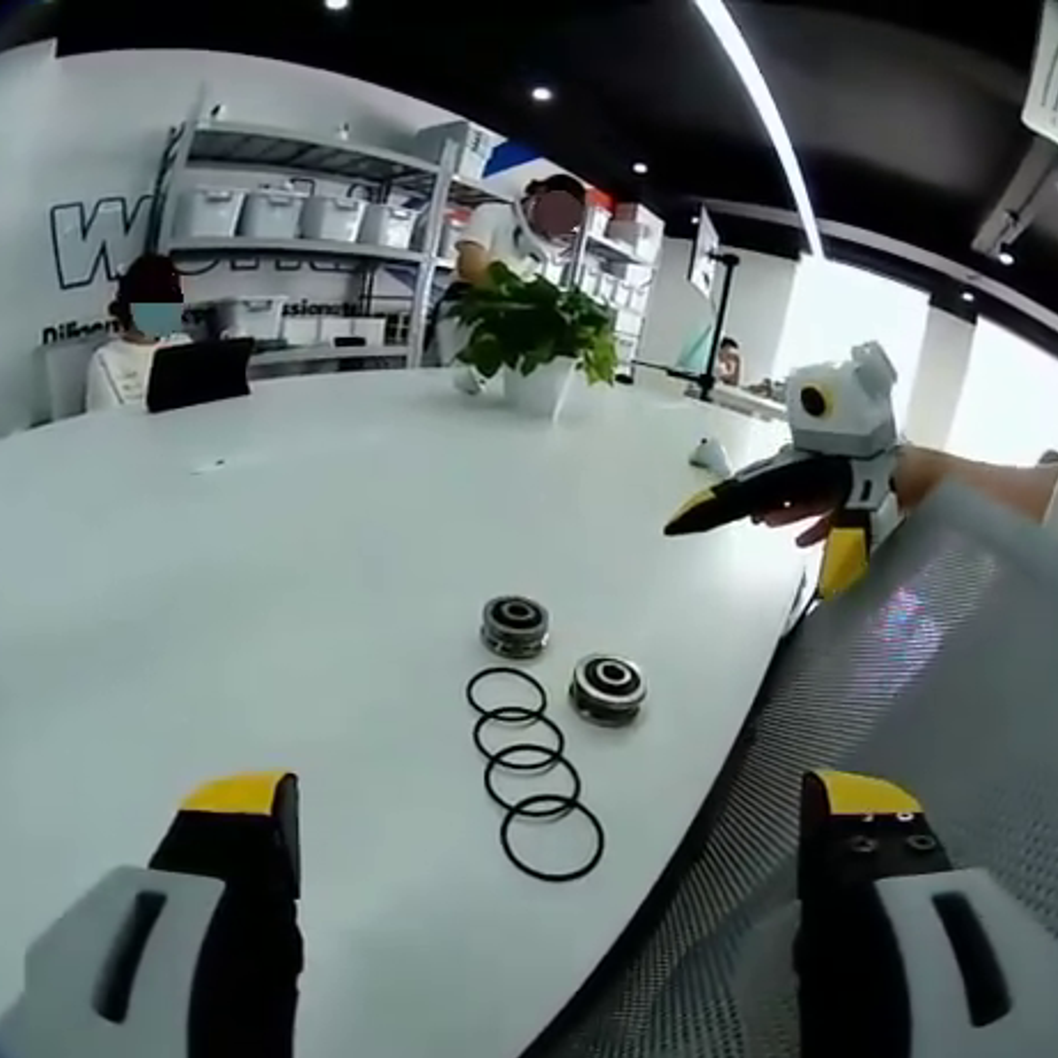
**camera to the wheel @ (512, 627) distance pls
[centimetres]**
27.9 cm

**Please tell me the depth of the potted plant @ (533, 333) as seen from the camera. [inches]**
33.7 in

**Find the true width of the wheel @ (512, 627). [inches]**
1.6 in

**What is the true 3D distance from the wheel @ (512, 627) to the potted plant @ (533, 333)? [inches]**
29.2 in

